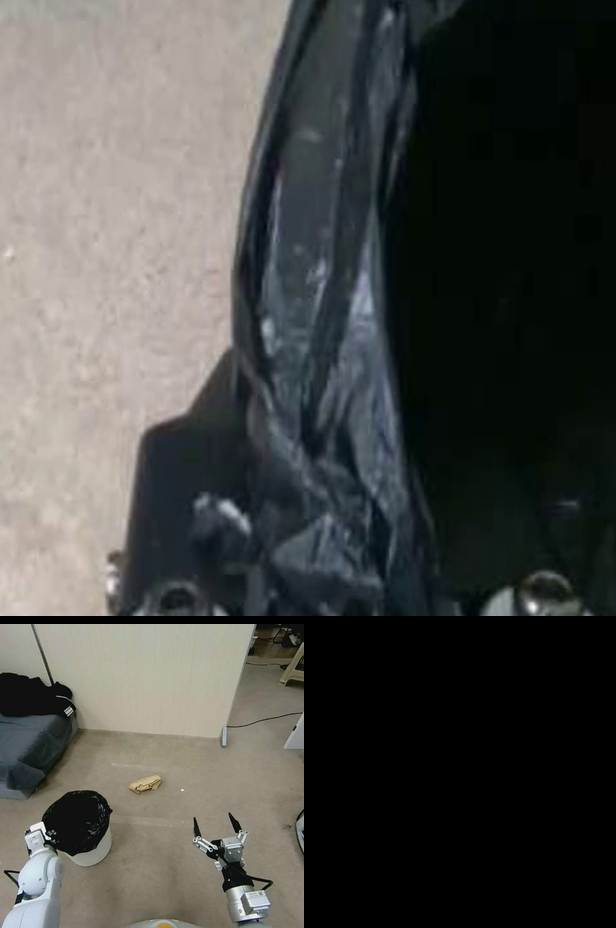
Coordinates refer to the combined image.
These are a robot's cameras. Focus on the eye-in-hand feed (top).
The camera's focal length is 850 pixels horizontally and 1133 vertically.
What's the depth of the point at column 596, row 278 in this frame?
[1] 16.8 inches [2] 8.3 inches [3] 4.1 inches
2
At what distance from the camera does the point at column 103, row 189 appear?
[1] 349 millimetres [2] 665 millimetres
1
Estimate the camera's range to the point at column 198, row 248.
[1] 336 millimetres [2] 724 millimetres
1
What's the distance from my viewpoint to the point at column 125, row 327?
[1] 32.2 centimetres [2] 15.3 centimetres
1
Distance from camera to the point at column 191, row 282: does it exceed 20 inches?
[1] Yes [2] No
2
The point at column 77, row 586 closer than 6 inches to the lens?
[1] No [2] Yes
1
